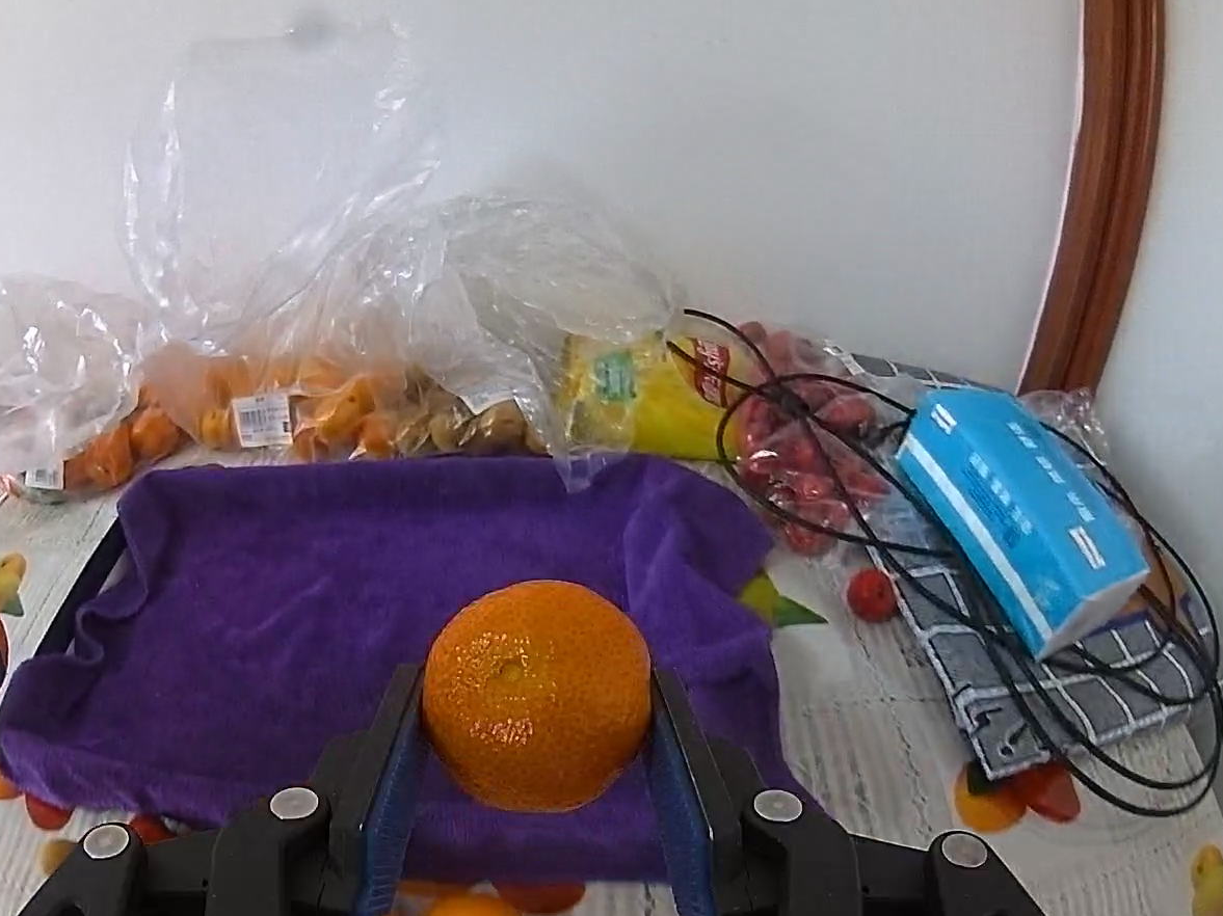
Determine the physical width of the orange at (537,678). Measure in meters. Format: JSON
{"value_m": 0.037}

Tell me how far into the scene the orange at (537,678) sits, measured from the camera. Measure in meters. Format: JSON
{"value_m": 0.096}

